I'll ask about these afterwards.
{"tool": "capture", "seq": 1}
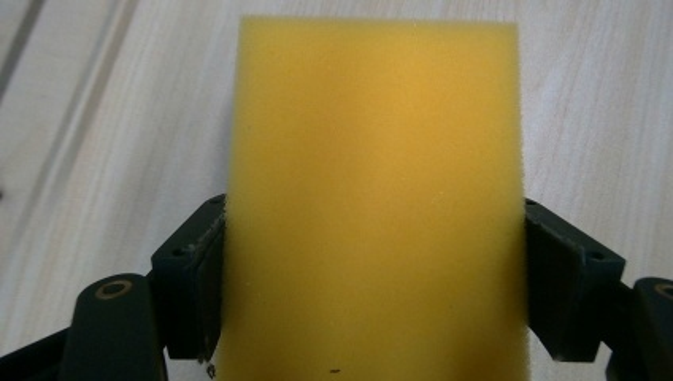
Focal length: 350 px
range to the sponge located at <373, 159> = 7.4 cm
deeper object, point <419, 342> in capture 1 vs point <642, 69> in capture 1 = Point <642, 69> in capture 1
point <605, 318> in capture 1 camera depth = 6.7 cm
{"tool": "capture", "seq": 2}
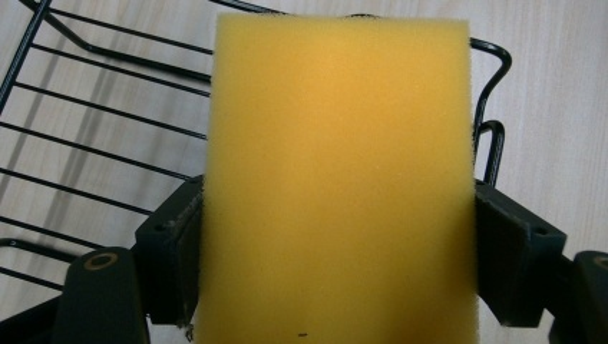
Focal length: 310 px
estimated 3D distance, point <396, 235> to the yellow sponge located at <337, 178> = 1.9 cm
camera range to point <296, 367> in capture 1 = 7.2 cm
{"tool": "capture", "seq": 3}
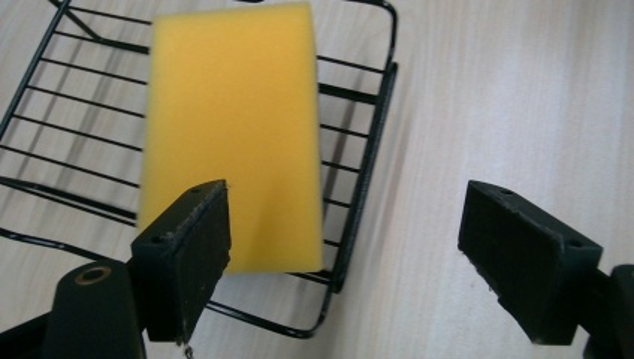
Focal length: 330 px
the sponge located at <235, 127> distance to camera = 12.6 cm
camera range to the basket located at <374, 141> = 14.2 cm
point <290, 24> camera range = 13.3 cm
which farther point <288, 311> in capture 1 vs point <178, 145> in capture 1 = Point <178, 145> in capture 1
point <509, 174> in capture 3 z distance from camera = 18.0 cm
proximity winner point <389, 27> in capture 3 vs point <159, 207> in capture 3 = Point <159, 207> in capture 3
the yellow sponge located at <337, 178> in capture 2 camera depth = 7.3 cm
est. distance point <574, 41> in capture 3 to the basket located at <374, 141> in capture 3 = 15.3 cm
